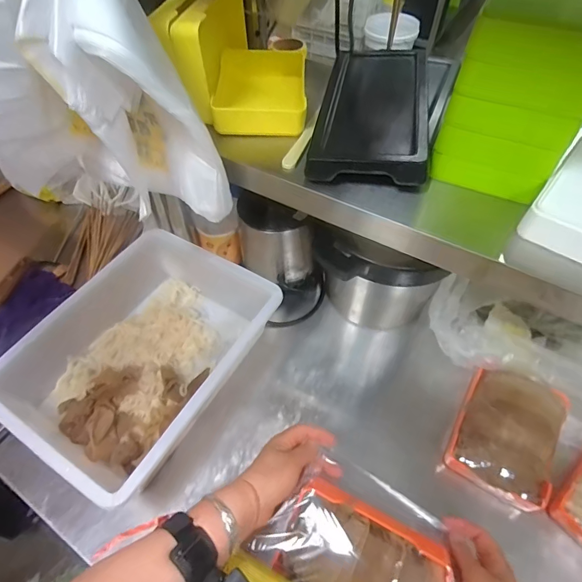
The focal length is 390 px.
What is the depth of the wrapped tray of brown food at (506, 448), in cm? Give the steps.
Edges: (531, 378), (492, 494)
Real size ≈ 16.6 cm
Size in pixels = √((531 − 492)² + (494 − 378)²) = 122 px
Distance = focal length × real size ÷ size in pixels = 390 × 16.6 ÷ 122 = 53.1 cm
